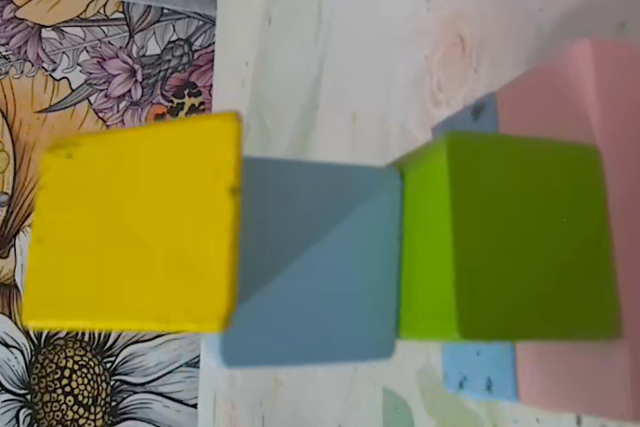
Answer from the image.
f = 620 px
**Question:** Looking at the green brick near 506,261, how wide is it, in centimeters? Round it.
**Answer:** Approx. 3 centimeters.

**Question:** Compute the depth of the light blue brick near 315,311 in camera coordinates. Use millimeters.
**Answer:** Approx. 96 millimeters.

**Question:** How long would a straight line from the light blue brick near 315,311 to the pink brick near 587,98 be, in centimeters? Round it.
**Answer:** Approx. 6 centimeters.

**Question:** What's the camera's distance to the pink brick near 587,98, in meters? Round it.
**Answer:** Approx. 0.11 meters.

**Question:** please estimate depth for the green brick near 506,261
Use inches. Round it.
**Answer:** Approx. 4 inches.

